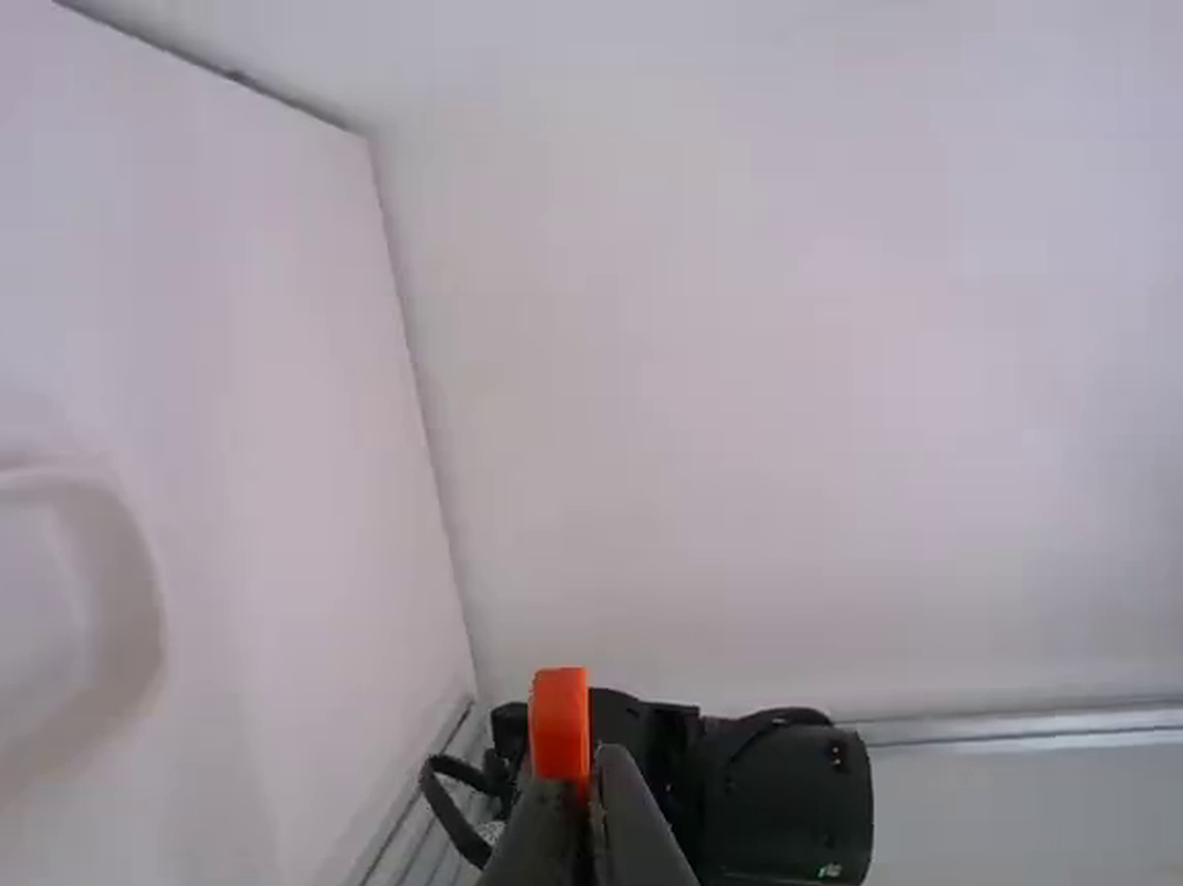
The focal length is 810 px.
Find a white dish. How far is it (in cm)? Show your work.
Position in the image: (31, 612)
Edges: (31, 468), (31, 786)
Size in pixels = 786 - 468 = 318 px
True size ~ 14.9 cm
Depth = focal length * true size / size in pixels = 810 * 14.9 / 318 = 38.0 cm
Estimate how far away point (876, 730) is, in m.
0.946
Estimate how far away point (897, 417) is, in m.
0.877
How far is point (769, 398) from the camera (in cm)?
89.9
